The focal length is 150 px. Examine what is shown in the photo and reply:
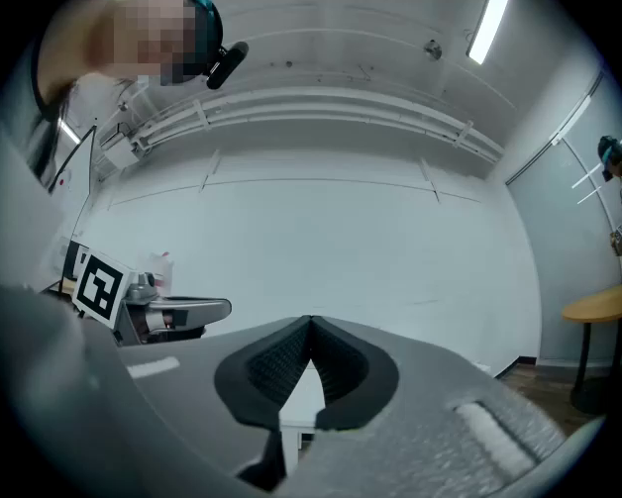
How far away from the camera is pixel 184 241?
1.072 meters

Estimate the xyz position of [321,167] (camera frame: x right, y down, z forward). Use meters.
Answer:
(0.096, -0.751, 1.281)

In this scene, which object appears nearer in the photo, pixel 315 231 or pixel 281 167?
pixel 315 231

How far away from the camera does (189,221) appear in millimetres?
1126

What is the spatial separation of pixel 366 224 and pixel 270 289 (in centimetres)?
84.6

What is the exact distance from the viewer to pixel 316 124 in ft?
4.832

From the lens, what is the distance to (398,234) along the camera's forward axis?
1.077m

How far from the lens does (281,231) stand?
3.573 feet

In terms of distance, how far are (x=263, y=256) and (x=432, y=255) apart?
131.1 cm

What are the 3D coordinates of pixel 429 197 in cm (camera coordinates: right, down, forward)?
(114.9, -49.5, 118.7)

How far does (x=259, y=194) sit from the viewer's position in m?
1.186

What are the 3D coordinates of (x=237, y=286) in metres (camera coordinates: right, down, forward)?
(-0.513, 0.264, 0.971)

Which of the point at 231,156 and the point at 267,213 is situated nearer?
the point at 267,213

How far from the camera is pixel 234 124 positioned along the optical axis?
115.8 centimetres

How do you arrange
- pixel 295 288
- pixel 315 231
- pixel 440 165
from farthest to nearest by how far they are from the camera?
pixel 440 165 → pixel 315 231 → pixel 295 288

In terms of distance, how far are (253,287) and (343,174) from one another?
117.8 cm

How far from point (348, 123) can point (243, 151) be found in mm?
1330

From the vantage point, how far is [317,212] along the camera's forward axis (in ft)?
3.714

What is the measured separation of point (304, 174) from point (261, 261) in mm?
825

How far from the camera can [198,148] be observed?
1.434 metres

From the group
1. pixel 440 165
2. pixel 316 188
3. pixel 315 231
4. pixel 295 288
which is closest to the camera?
pixel 295 288

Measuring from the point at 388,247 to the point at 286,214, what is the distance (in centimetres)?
81.3
